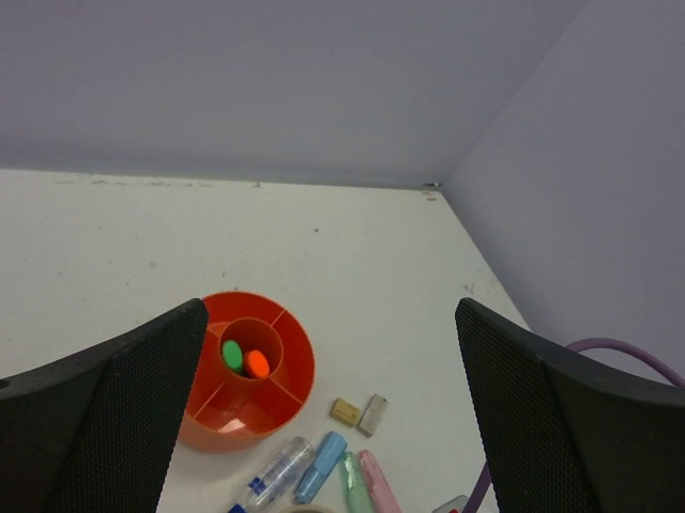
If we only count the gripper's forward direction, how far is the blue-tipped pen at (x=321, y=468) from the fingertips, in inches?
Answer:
2.0in.
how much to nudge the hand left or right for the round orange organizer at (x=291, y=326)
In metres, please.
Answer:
Left: 0.054m.
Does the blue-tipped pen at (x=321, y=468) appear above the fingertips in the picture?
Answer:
Nope.
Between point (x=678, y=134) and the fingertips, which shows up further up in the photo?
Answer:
Point (x=678, y=134).
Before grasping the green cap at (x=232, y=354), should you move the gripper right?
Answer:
Nope.
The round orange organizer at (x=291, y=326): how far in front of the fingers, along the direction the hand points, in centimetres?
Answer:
17.0cm.
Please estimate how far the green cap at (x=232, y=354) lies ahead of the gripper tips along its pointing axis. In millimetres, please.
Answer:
101mm.
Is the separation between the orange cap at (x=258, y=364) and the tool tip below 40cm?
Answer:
Yep.
